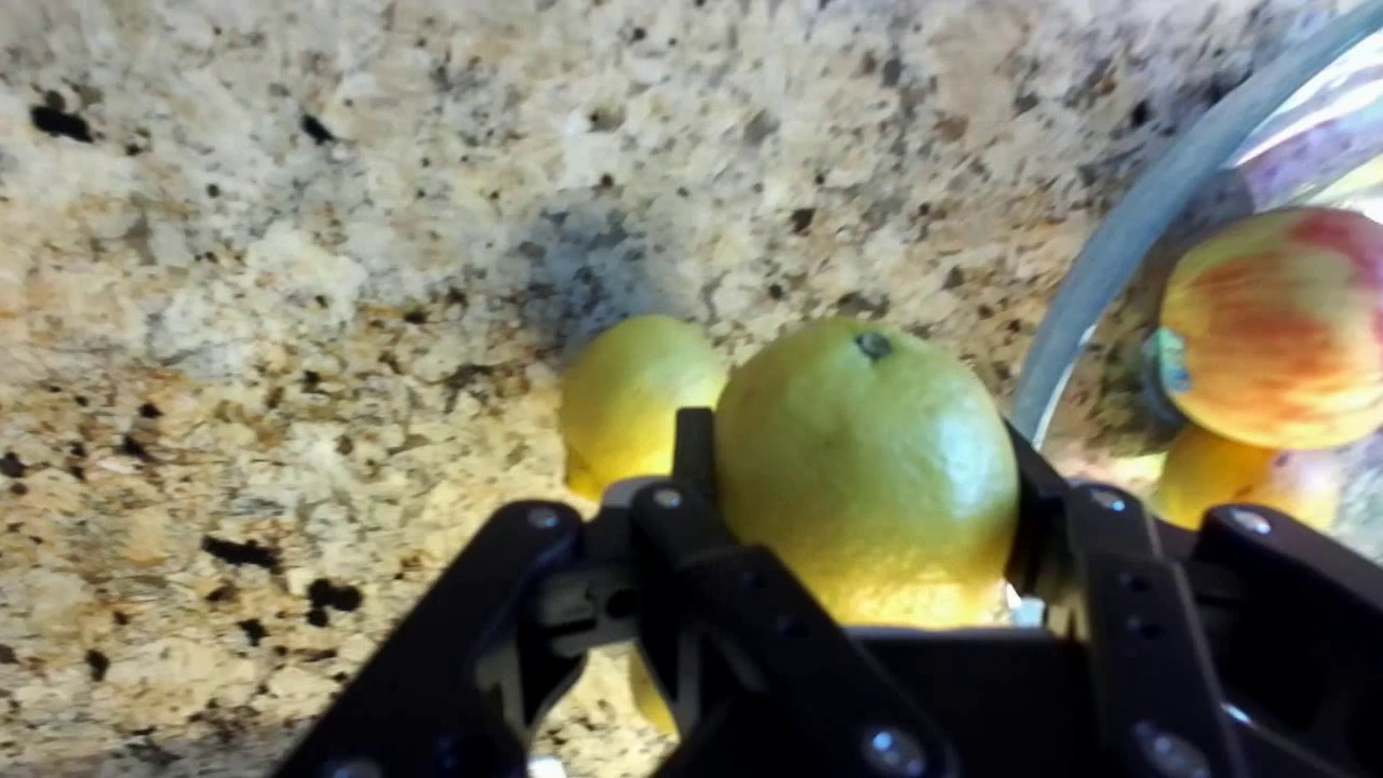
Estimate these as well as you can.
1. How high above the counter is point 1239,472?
5.6 centimetres.
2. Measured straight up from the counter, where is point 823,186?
0.0 centimetres.
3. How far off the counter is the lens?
28.4 centimetres.
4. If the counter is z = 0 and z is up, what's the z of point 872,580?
18.7 centimetres.
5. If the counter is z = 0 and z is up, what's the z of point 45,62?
0.0 centimetres.
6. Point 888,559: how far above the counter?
18.6 centimetres.
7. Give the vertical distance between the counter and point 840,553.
18.5 centimetres.
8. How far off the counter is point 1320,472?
6.2 centimetres.
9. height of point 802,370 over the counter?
16.4 centimetres.
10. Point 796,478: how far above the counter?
17.8 centimetres.
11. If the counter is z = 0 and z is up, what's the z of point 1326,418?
8.6 centimetres.
